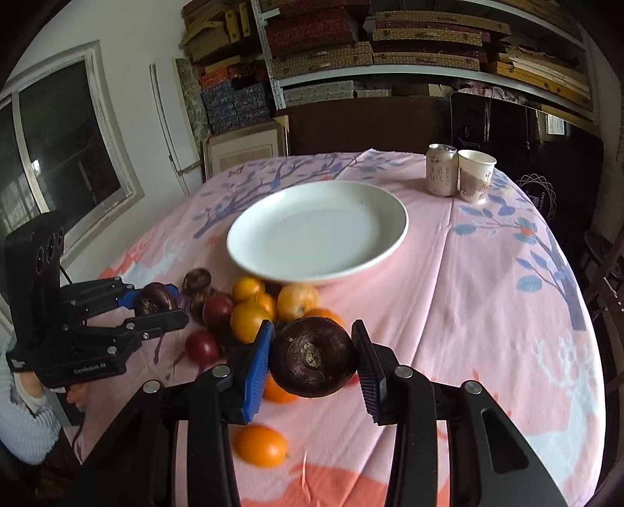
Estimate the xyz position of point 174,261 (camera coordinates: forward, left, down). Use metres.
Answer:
(0.383, 0.252, -0.007)

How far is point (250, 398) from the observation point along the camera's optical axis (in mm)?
68

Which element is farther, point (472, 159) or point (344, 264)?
point (472, 159)

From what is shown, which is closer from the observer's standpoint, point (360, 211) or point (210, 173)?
point (360, 211)

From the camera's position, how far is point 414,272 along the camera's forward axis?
265 millimetres

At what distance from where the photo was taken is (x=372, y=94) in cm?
96.8

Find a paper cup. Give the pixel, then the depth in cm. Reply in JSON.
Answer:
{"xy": [474, 175], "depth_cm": 31.7}

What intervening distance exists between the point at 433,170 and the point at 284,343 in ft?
1.32

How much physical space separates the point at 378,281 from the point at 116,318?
405 millimetres

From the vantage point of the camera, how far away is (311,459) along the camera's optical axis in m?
0.14

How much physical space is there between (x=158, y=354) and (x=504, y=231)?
0.50 m

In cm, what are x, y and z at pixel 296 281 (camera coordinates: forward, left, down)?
(23.8, 1.7, 1.5)

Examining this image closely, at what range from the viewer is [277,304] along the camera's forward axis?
23.2 centimetres

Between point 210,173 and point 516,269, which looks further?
point 210,173

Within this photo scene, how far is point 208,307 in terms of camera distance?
0.24m

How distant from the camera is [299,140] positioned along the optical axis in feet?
3.96

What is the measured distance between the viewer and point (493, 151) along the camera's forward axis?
30.29 inches

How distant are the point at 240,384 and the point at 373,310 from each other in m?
0.19
